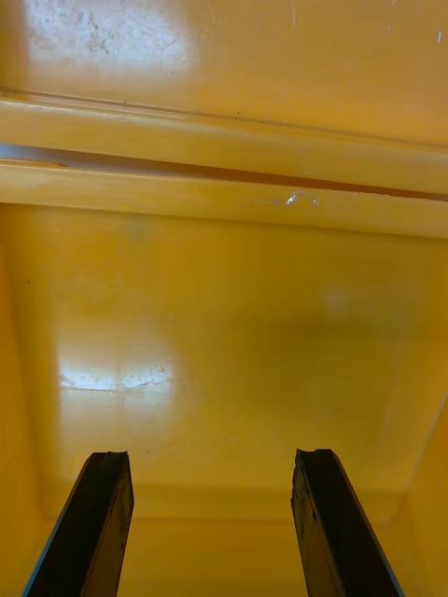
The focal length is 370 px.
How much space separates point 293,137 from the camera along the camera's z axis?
13.3cm

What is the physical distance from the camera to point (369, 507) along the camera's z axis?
30.7cm

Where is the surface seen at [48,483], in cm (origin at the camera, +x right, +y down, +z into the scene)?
(-13.0, 15.1, 28.2)

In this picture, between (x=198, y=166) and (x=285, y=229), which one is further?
(x=285, y=229)

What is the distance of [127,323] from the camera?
9.07 inches

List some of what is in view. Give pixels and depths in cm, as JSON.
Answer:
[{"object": "yellow bin", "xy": [234, 326], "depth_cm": 23.4}]

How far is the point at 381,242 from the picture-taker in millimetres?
215

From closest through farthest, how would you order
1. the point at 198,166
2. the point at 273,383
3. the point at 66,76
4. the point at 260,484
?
1. the point at 198,166
2. the point at 66,76
3. the point at 273,383
4. the point at 260,484

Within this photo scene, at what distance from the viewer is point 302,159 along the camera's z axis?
5.34 inches

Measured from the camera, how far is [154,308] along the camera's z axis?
0.23m

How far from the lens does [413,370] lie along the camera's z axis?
253 mm

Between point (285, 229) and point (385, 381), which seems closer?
point (285, 229)

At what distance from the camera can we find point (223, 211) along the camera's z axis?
14.2 cm

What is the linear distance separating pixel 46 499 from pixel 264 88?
0.33m

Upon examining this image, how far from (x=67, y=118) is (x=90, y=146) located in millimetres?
12

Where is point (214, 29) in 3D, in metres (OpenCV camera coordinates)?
(0.000, -0.123, 0.172)

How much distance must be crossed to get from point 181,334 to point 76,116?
142mm

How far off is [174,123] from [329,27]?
10.5 centimetres
